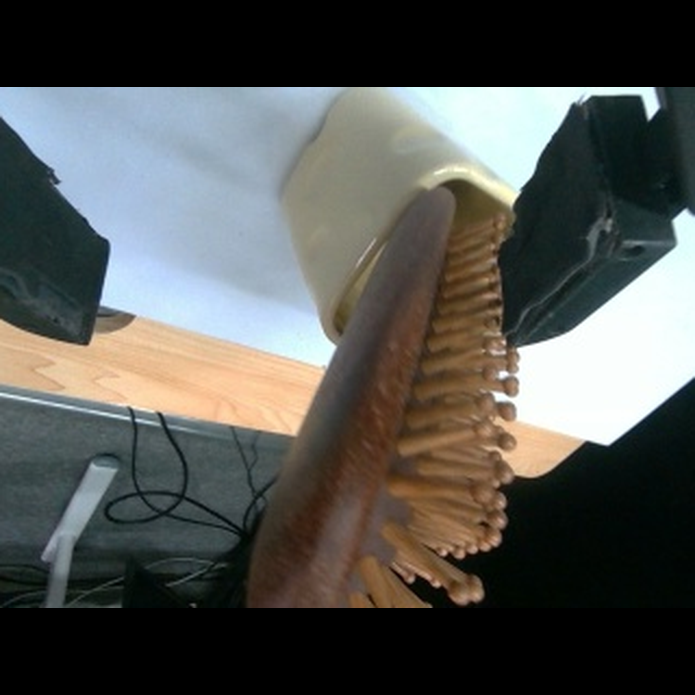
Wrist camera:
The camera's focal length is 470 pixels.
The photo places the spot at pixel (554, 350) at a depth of forty centimetres.
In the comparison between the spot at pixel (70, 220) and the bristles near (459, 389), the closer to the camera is the spot at pixel (70, 220).
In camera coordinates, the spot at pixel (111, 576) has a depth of one hundred sixty-three centimetres.
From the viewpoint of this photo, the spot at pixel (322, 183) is twenty centimetres away.
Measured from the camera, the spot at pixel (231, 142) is twenty-three centimetres away.
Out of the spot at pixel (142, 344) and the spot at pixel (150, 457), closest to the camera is the spot at pixel (142, 344).
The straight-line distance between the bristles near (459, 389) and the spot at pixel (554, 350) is thirty-three centimetres.
